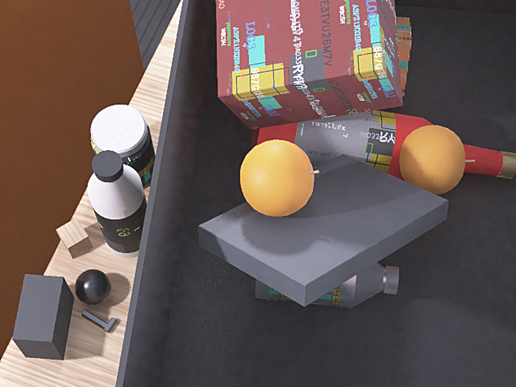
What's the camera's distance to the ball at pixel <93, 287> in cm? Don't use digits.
One hundred nine centimetres.

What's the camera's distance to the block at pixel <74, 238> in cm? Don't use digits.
One hundred twelve centimetres.

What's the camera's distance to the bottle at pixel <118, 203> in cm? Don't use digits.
One hundred three centimetres.

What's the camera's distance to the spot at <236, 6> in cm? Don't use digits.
One hundred three centimetres.

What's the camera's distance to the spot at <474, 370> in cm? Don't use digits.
One hundred eight centimetres.

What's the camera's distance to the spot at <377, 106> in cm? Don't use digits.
One hundred five centimetres.

